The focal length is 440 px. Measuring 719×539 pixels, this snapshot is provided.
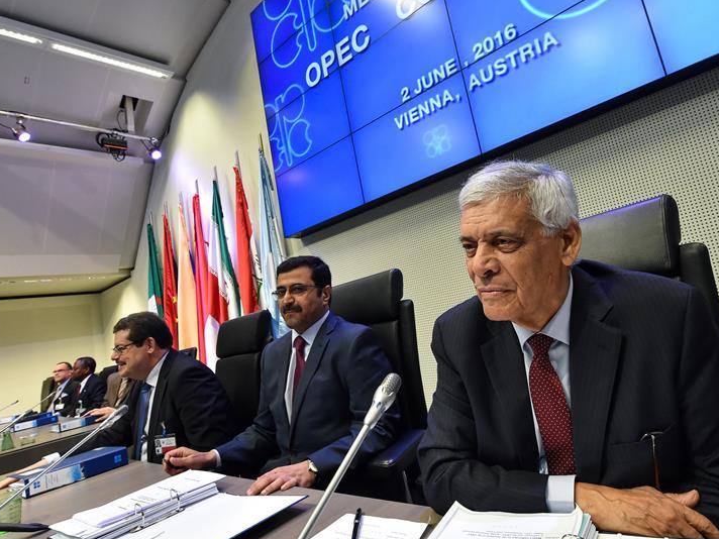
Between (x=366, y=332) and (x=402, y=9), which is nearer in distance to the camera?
(x=366, y=332)

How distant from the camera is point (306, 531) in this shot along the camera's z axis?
57 cm

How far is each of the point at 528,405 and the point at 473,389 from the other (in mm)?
128

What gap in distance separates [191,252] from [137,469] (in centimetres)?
438

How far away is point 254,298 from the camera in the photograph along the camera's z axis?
4.58 m

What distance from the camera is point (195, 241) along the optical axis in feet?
18.7

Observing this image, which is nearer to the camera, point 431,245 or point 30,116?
point 431,245

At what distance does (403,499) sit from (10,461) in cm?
255

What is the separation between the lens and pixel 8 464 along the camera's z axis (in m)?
2.82

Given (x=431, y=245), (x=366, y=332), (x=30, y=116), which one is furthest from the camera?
(x=30, y=116)

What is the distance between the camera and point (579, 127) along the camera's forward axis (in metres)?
2.42

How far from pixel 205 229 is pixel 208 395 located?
3733 millimetres

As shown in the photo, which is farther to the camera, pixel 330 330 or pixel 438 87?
pixel 438 87

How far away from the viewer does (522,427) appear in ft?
3.19

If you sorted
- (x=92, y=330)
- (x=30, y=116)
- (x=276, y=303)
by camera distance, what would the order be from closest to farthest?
(x=276, y=303), (x=30, y=116), (x=92, y=330)

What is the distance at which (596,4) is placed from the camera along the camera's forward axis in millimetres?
2223

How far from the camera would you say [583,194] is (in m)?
2.41

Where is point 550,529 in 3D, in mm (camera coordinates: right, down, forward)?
(290, 392, 653)

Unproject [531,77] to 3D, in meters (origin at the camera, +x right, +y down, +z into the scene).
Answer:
(0.98, -1.09, 2.46)

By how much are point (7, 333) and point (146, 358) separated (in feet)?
28.6

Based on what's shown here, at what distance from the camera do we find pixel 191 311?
551cm

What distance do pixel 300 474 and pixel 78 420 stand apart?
3314 millimetres

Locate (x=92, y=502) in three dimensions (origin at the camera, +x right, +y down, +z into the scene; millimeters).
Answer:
(-809, 709, 1418)
